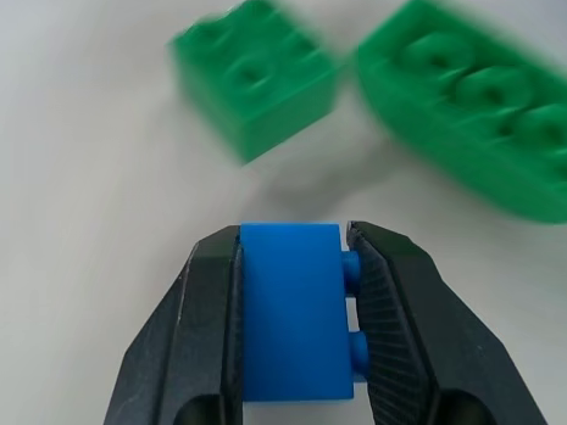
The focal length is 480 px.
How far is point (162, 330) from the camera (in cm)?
6.6
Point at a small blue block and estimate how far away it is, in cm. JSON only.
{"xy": [296, 329], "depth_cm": 8.5}
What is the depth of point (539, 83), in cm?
10.8
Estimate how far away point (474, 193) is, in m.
0.12
